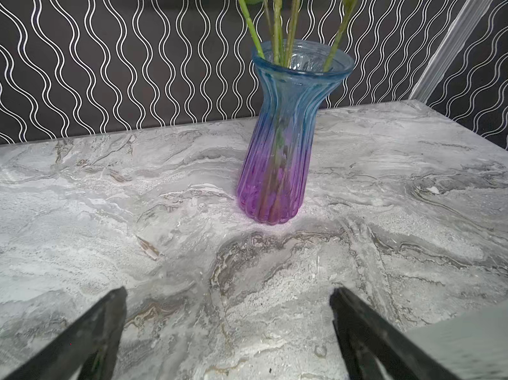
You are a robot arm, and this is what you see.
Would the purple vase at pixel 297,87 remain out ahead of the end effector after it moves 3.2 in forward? Yes.
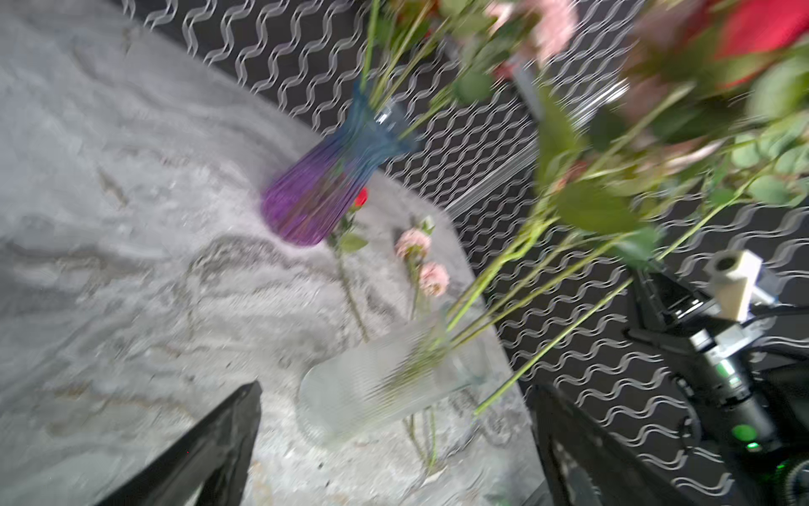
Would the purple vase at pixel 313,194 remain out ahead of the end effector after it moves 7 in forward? Yes.
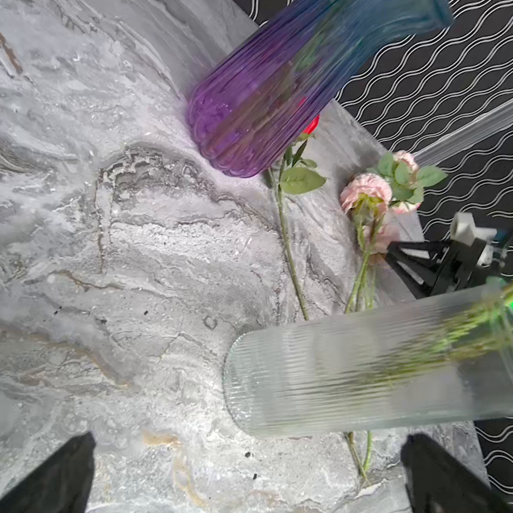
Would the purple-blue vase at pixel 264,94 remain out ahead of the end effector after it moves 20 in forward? No.
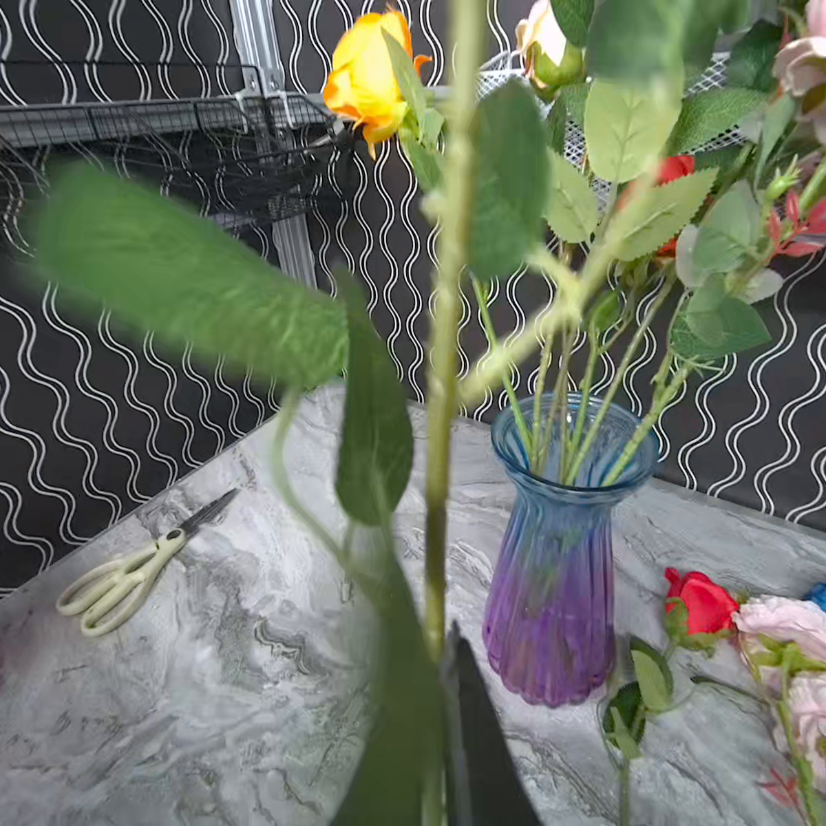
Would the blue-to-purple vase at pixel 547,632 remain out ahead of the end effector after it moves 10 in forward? No.
